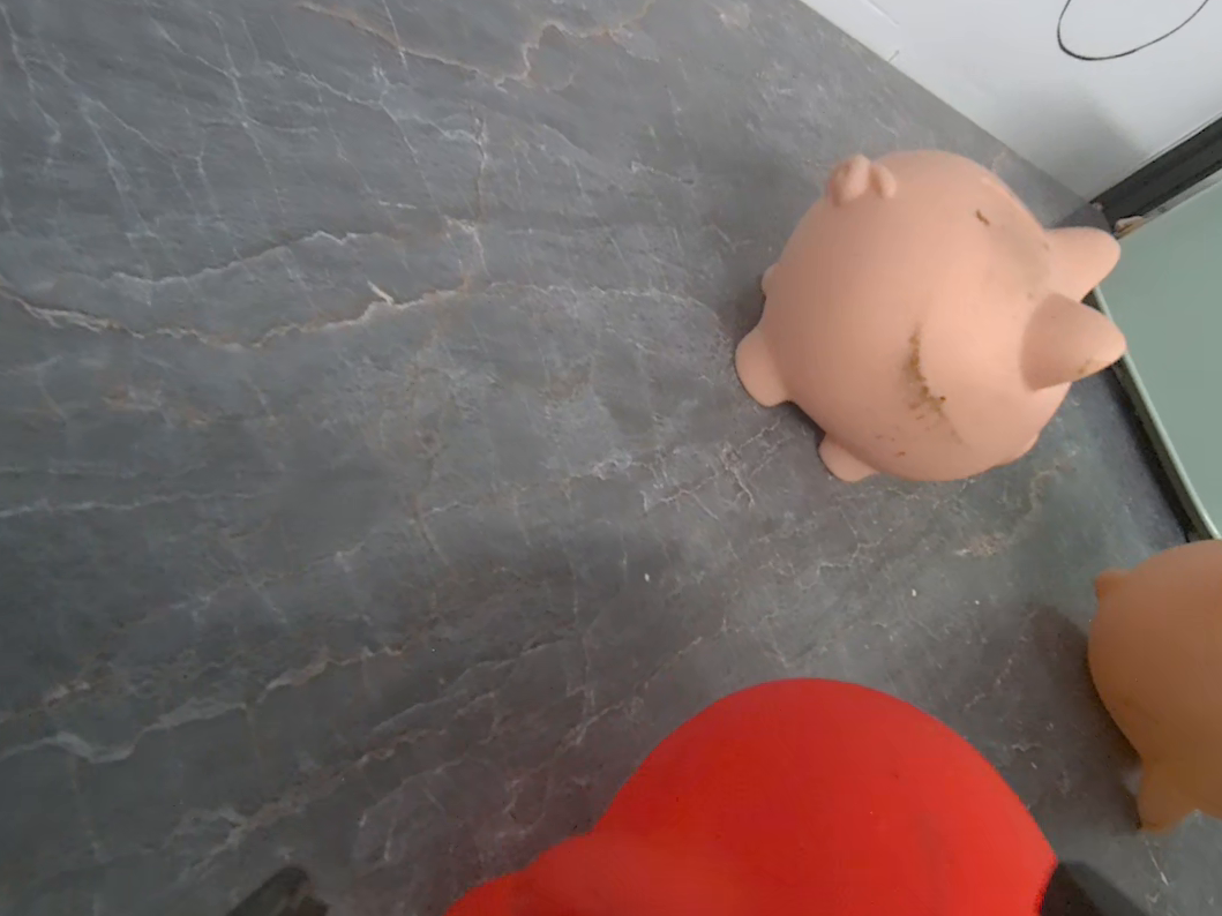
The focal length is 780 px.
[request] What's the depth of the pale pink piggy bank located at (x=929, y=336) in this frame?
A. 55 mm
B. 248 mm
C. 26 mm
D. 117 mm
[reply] B
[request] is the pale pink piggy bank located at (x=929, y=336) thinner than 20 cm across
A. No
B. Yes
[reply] B
